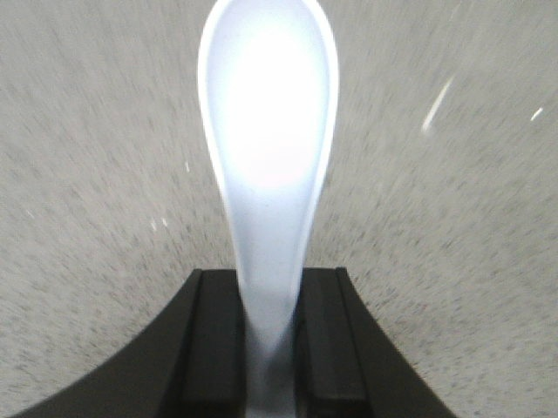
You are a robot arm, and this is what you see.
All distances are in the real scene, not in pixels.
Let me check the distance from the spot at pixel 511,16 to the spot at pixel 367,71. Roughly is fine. They're about 15 centimetres apart.
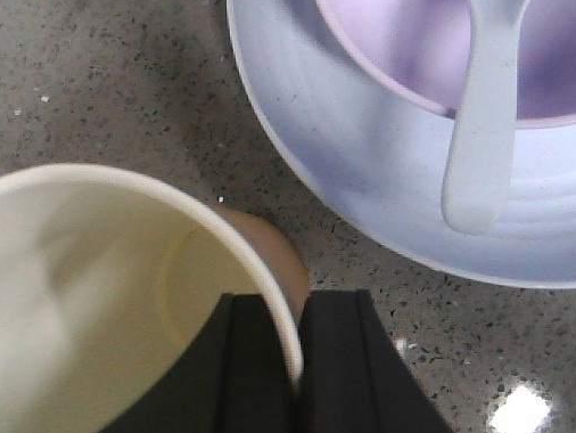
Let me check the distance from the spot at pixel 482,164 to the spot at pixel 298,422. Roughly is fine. They're about 10 centimetres apart.
